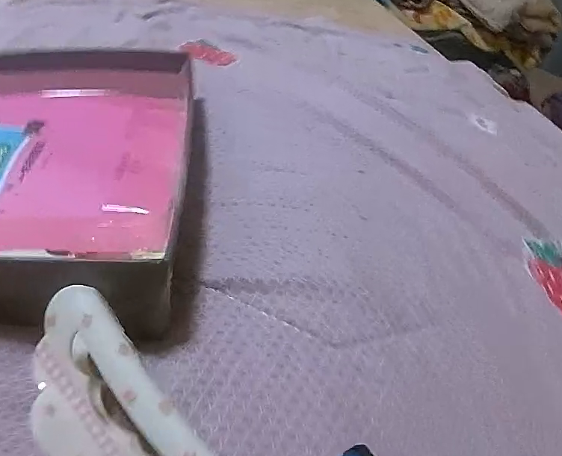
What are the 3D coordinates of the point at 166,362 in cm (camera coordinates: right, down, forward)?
(-4.2, 4.9, 15.9)

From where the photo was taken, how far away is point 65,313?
0.12 metres

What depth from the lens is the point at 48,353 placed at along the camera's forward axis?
12.2 cm

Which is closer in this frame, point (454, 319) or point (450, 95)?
point (454, 319)

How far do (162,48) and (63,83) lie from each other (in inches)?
4.95

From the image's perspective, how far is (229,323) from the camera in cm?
17.9

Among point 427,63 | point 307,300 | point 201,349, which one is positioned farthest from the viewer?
point 427,63

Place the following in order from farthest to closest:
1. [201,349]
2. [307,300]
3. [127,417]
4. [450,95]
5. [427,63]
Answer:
[427,63], [450,95], [307,300], [201,349], [127,417]

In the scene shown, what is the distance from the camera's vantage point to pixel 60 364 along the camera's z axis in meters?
0.12

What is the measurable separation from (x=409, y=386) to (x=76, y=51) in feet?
1.01

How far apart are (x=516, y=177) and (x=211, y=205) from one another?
0.891 feet

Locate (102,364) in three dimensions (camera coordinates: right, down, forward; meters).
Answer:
(-0.051, 0.039, 0.120)

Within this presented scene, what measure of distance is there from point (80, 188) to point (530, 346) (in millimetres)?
256

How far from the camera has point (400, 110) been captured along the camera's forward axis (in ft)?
1.29

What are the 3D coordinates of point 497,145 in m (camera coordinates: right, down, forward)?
(0.209, -0.086, 0.400)

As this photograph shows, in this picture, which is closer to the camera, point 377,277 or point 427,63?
point 377,277

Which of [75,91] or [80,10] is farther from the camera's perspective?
[80,10]

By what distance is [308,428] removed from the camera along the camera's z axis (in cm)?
15.3

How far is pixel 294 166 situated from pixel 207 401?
0.532ft

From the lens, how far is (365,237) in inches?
9.48

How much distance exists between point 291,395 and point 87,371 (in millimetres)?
76

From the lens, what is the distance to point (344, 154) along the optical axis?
30.3cm

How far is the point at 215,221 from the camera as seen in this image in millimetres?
222
